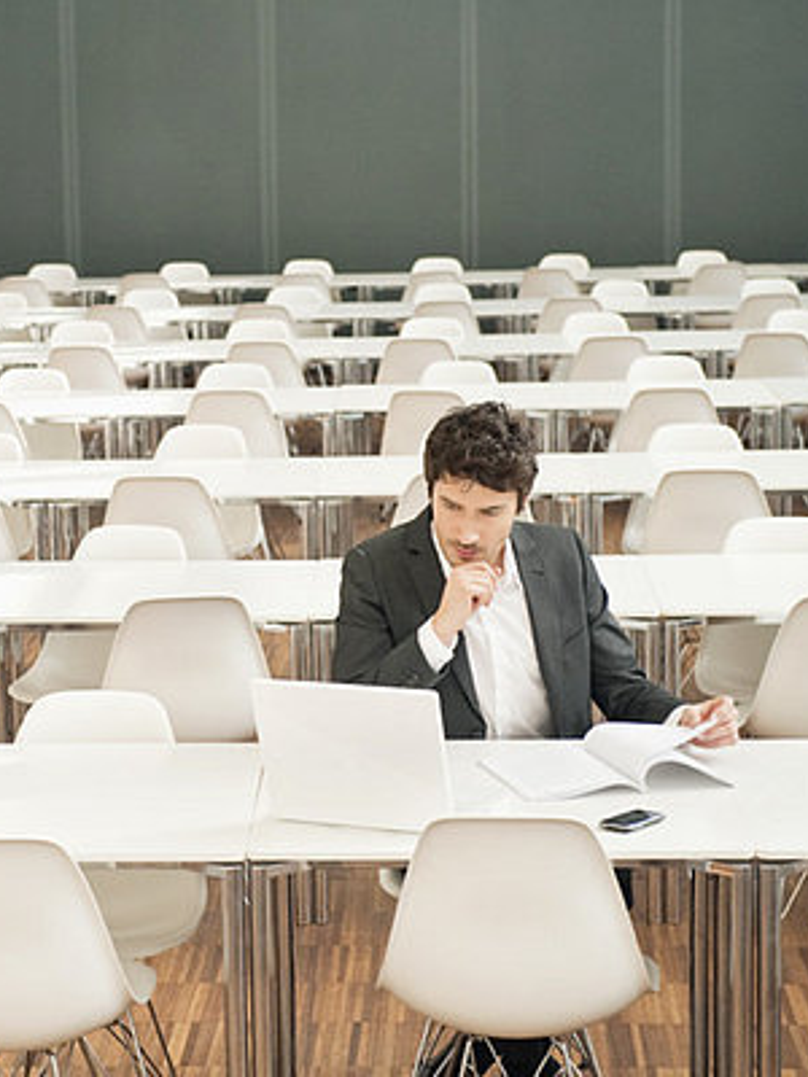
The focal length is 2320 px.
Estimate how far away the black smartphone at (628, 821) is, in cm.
381.4
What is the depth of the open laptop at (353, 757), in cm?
380.9
